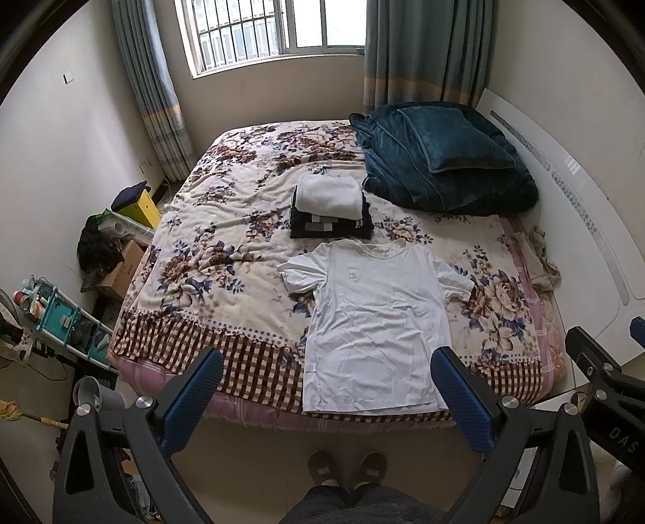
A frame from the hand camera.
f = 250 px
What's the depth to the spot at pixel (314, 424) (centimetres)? 50.2 centimetres
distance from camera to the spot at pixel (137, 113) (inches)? 49.5 inches
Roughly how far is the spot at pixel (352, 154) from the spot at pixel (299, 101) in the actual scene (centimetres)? 73.1 centimetres
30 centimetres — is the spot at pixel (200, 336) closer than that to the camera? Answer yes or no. no
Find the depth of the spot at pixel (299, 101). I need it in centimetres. 141.3 centimetres
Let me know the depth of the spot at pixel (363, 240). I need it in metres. 0.780 metres
